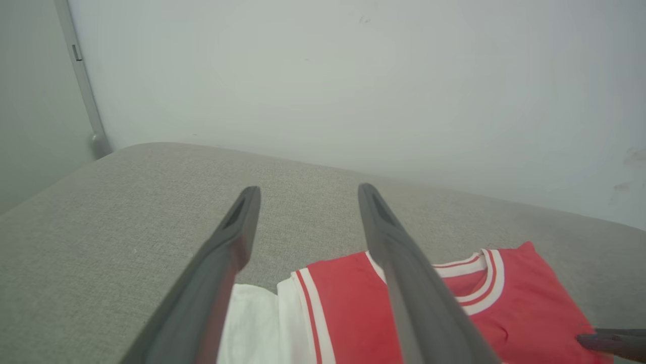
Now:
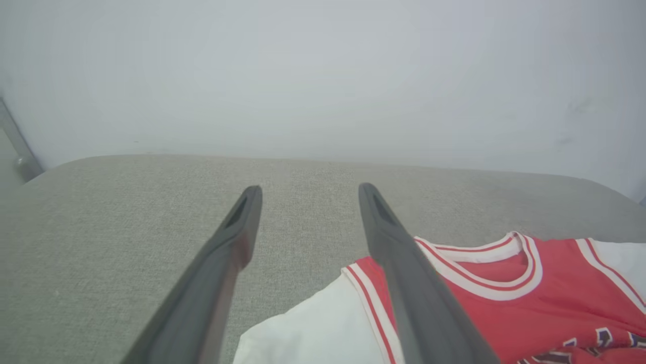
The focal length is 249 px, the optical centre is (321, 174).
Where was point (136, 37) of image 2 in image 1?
[214, 42]
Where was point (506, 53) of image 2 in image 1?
[564, 90]
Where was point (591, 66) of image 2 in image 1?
out of view
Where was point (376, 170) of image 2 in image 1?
[420, 188]
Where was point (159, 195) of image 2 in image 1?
[222, 182]
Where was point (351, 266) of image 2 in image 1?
hidden
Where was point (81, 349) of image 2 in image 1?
[153, 301]
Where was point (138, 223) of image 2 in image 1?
[204, 203]
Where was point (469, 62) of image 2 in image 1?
[524, 94]
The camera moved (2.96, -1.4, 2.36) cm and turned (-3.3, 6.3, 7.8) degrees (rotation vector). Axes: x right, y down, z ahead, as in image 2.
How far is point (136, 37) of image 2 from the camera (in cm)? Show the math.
In image 1: (214, 42)
Lens distortion: too large to triangulate
Estimated depth ≈ 46.1 cm
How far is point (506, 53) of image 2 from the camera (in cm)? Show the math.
In image 1: (564, 90)
Lens distortion: too large to triangulate
Estimated depth ≈ 52.2 cm
